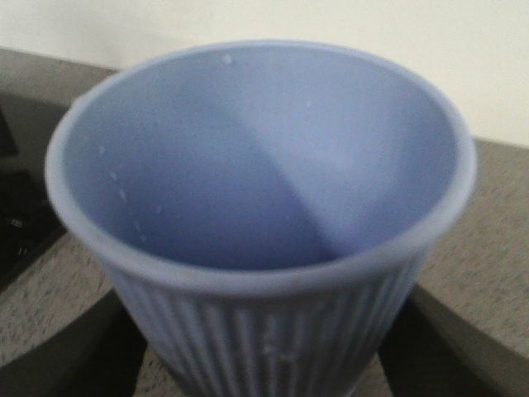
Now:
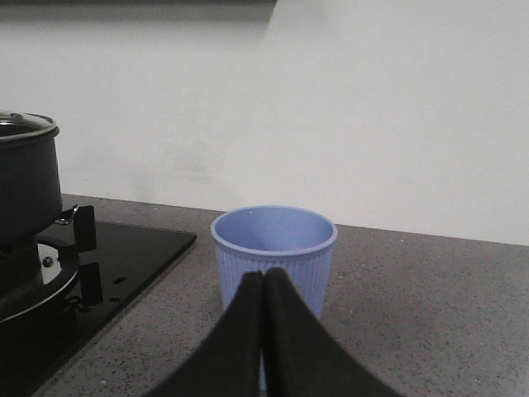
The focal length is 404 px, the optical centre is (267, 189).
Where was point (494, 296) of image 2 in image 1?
out of view
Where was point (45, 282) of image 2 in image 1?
out of view
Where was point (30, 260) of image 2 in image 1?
out of view
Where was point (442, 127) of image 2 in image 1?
out of view
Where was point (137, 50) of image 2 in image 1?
out of view
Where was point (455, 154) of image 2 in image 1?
out of view
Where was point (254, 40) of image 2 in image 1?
out of view
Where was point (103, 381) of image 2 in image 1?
out of view
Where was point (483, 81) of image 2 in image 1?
out of view
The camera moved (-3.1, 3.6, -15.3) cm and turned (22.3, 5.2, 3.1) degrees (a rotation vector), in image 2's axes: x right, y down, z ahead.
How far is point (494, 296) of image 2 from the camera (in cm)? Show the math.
In image 1: out of view, so can't triangulate
Depth ≈ 39.3 cm
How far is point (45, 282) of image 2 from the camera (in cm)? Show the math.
In image 1: out of view, so can't triangulate
Depth ≈ 36.9 cm
